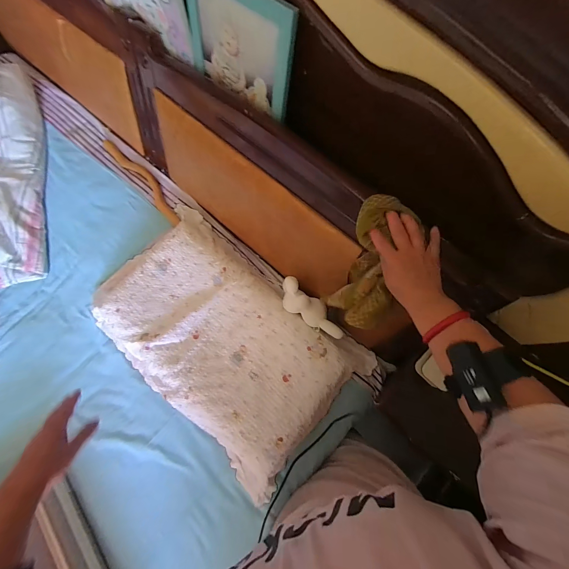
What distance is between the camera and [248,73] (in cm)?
51.1

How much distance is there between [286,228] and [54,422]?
0.513m

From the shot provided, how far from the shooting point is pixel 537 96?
292 mm

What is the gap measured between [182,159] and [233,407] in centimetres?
62.2

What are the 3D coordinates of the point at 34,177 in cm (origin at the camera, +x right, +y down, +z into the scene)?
(-77.4, -33.2, 84.5)

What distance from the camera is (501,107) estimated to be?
331 mm

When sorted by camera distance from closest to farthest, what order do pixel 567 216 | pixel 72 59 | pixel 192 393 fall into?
pixel 567 216, pixel 192 393, pixel 72 59

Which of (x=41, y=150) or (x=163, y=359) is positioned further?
(x=41, y=150)

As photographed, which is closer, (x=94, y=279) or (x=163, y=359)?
(x=163, y=359)

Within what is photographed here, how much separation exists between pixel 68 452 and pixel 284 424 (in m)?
0.379

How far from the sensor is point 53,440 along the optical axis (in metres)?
0.370

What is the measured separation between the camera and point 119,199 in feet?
2.737

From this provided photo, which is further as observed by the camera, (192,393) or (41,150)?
(41,150)

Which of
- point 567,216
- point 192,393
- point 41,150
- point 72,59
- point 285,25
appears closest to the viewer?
point 567,216

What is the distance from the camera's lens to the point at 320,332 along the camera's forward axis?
2.130 ft

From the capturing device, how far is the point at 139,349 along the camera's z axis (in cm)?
65.0

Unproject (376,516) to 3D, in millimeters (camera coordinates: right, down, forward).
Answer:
(83, 210, 247)

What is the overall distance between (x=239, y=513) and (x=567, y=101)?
2.914 ft

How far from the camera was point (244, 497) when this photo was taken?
63.0 centimetres

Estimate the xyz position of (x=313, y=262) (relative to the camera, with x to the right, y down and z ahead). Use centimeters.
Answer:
(6.5, -5.0, 61.4)

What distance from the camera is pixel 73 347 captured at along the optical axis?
757 mm

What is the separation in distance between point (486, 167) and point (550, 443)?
34.2cm

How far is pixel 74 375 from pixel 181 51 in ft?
2.735
